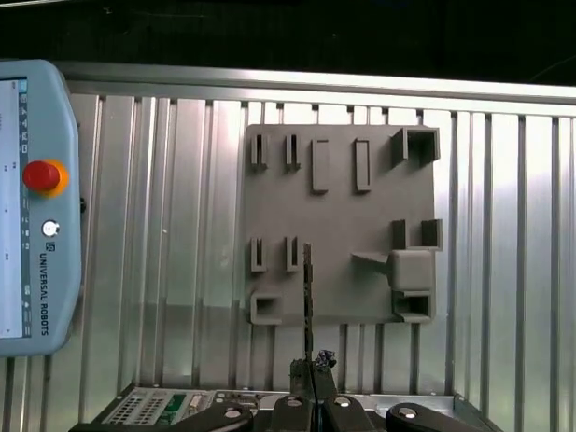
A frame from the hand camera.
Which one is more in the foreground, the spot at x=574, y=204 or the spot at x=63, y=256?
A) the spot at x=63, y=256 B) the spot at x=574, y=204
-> A) the spot at x=63, y=256
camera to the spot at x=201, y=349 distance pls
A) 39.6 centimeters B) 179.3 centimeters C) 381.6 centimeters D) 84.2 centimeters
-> A) 39.6 centimeters
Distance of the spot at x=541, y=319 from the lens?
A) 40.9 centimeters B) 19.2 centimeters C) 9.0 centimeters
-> A) 40.9 centimeters
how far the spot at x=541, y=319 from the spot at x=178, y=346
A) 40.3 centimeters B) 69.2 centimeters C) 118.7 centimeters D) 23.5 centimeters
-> A) 40.3 centimeters
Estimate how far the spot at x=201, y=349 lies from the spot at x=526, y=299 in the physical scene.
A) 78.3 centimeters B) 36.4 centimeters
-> B) 36.4 centimeters
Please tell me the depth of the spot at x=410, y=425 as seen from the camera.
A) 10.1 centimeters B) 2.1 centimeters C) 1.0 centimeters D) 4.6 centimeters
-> A) 10.1 centimeters
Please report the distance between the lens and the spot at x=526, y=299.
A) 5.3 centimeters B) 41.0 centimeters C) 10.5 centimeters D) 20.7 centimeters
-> B) 41.0 centimeters
